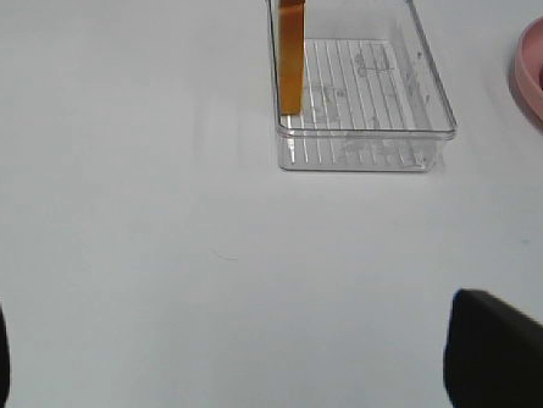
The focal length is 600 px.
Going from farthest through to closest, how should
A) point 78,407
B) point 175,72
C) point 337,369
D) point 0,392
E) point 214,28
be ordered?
point 214,28 → point 175,72 → point 337,369 → point 78,407 → point 0,392

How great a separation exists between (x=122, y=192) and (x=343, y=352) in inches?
7.81

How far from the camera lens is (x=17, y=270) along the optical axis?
40.1 centimetres

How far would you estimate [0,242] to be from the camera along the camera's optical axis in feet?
1.358

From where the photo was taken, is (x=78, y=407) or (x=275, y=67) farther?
(x=275, y=67)

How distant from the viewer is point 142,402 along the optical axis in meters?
0.354

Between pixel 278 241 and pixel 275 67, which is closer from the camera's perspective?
pixel 278 241

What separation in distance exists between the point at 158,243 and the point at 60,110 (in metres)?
0.165

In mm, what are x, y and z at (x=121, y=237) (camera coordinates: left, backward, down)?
(107, -426, 24)

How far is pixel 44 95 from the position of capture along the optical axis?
51.0cm

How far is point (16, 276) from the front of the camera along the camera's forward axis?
0.398 metres

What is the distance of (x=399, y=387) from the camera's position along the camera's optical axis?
376mm

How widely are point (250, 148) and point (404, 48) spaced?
0.596 feet

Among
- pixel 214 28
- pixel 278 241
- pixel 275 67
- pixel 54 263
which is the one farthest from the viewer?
pixel 214 28

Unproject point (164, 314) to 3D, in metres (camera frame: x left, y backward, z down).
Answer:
(0.070, -0.391, 0.072)

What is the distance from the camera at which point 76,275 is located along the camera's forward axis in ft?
1.322

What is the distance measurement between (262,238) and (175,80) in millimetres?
189

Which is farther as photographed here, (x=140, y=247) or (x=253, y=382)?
(x=140, y=247)

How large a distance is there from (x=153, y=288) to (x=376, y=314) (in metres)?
0.149

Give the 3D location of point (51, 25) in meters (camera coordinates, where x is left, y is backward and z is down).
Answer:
(0.216, -0.574, -0.176)

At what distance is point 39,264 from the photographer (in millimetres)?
406

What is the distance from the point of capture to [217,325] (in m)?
0.390

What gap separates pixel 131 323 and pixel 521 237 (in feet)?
0.938
